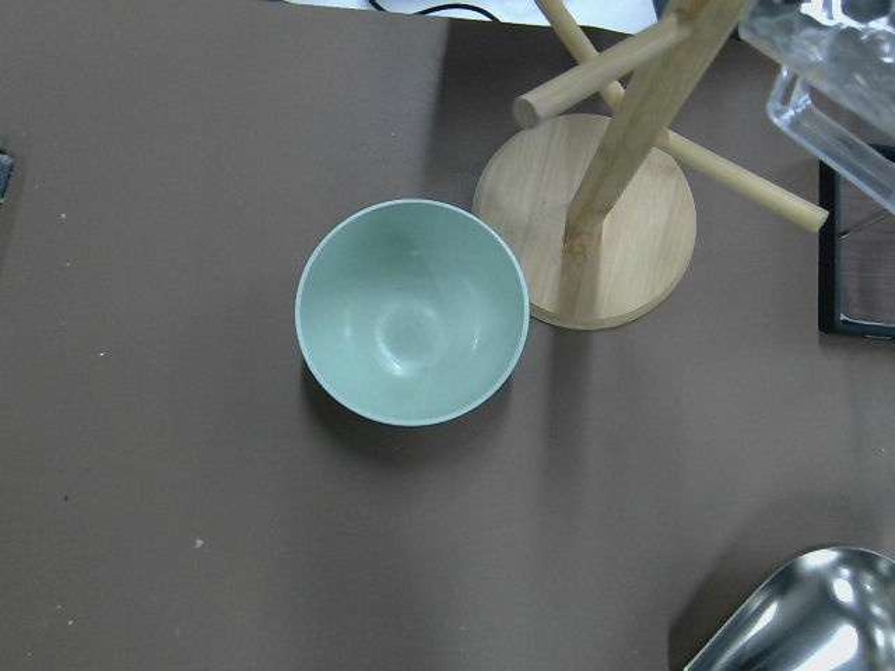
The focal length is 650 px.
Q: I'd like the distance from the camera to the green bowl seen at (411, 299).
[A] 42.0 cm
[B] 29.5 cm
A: [A] 42.0 cm
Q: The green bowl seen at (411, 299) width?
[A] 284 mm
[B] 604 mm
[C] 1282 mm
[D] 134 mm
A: [D] 134 mm
